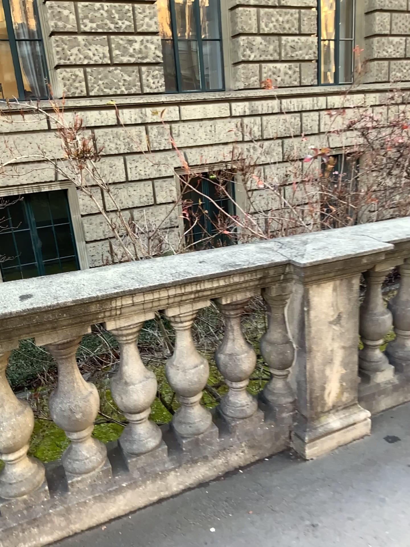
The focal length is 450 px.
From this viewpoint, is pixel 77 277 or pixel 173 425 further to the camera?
pixel 173 425

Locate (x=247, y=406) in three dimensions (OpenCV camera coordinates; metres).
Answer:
(0.21, 0.67, 2.20)

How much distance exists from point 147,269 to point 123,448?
79 cm

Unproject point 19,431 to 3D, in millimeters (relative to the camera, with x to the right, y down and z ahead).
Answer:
(-704, 625, 1719)

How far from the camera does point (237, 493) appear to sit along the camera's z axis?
2.03 meters

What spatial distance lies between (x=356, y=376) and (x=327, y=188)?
41.5 inches

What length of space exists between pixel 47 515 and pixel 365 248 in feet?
5.72

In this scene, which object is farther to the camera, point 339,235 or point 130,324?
point 339,235

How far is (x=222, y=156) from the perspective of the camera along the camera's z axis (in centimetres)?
317

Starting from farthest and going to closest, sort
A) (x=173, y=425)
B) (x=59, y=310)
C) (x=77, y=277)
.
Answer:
(x=173, y=425)
(x=77, y=277)
(x=59, y=310)

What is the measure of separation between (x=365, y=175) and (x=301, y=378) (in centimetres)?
132

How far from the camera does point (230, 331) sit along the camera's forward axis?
2.07 m

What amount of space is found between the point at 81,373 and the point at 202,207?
4.34ft

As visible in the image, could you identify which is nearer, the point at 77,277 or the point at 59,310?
the point at 59,310

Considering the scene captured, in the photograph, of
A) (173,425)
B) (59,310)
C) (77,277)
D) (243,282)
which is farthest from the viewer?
(173,425)

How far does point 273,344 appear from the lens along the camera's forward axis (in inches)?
88.0

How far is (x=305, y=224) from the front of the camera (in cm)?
232

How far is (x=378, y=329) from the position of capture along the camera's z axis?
2.47 metres

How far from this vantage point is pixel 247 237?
244 centimetres

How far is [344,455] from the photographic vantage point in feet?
7.36

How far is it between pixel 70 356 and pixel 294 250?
105cm

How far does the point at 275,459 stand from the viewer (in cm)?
224

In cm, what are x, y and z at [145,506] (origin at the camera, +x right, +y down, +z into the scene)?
(-26, 106, 200)
